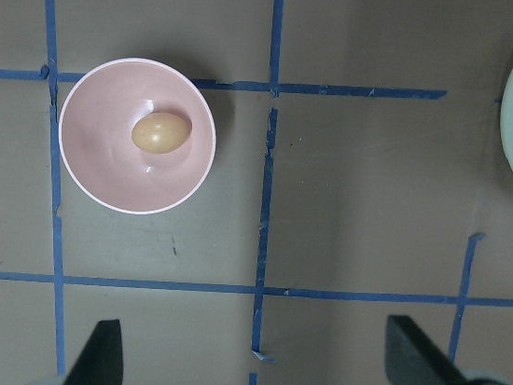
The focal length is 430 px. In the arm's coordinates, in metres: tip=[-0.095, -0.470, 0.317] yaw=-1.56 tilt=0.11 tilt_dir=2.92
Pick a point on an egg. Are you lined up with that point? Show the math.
Egg: at (159, 131)
Where the gripper would land: (235, 163)
Gap right in the picture ≈ -0.077 m
Gap up in the picture ≈ 0.040 m
Picture right, in the arm's axes = (cos(yaw), sin(yaw)) = (cos(-1.56), sin(-1.56)) = (0.011, -1.000)
Picture up, in the arm's axes = (-sin(yaw), cos(yaw)) = (1.000, 0.011)
Move = gap right × picture right + gap up × picture up = -0.077 × (0.011, -1.000) + 0.040 × (1.000, 0.011) = (0.039, 0.077) m
Target = tip + move = (-0.095, -0.470) + (0.039, 0.077) = (-0.056, -0.393) m
Length of the move = √(0.039² + 0.077²) = 0.086 m
Lined up (within 0.02 m)? 0.086 ≥ 0.02, so no
